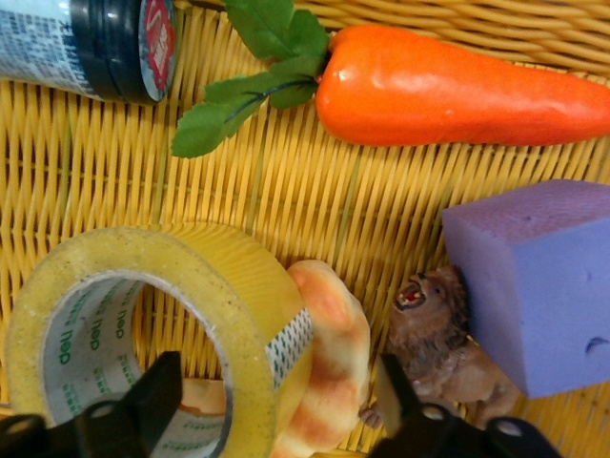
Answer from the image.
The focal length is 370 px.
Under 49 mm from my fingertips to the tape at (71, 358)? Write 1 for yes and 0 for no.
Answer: 0
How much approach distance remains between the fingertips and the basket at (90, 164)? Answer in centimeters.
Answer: Around 1.7 cm.
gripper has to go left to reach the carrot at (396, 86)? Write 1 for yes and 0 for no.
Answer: 0
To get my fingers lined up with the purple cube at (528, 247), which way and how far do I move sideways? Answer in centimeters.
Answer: 8.4 cm to the right.
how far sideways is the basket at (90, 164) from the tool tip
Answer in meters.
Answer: 0.090 m to the left.
